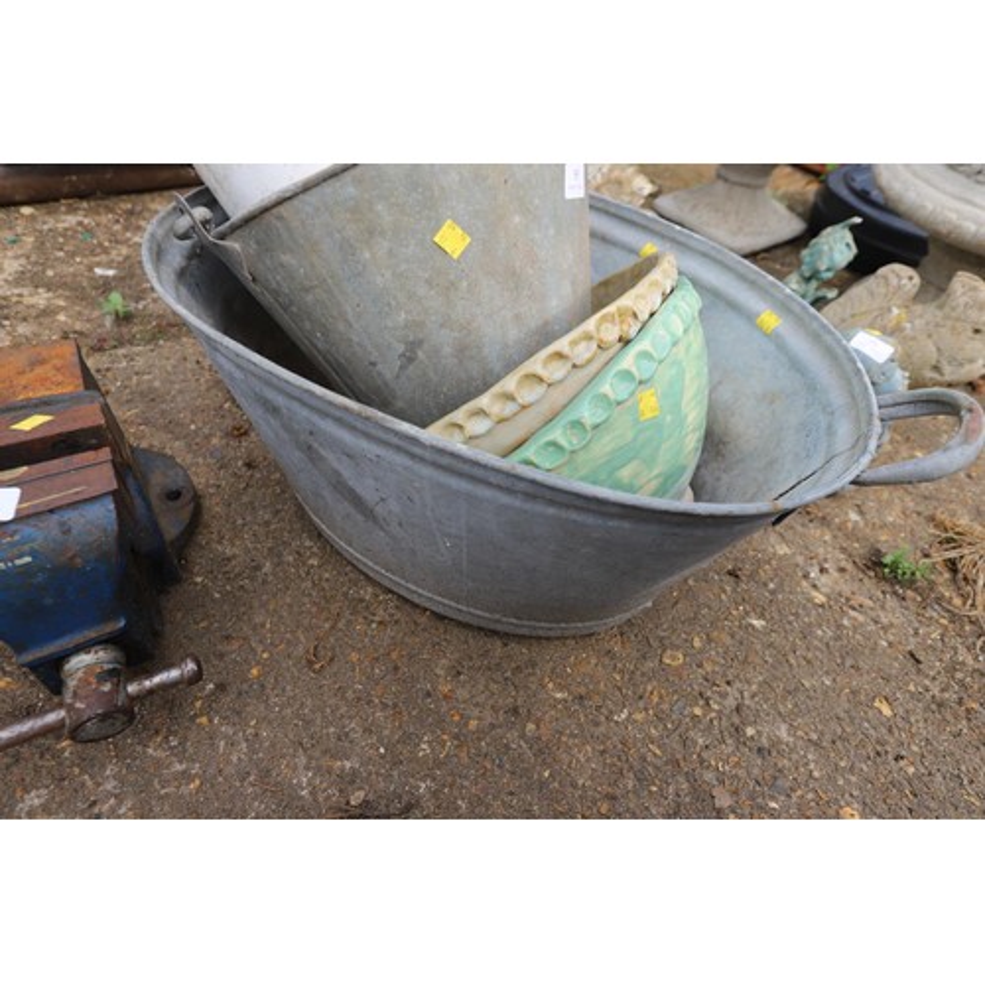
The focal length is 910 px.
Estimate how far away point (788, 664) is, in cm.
81.5
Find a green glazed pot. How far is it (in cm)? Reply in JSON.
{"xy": [637, 410], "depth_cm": 63.4}
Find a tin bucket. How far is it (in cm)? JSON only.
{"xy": [414, 274], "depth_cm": 63.0}
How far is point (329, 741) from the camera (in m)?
0.712
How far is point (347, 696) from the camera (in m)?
0.738
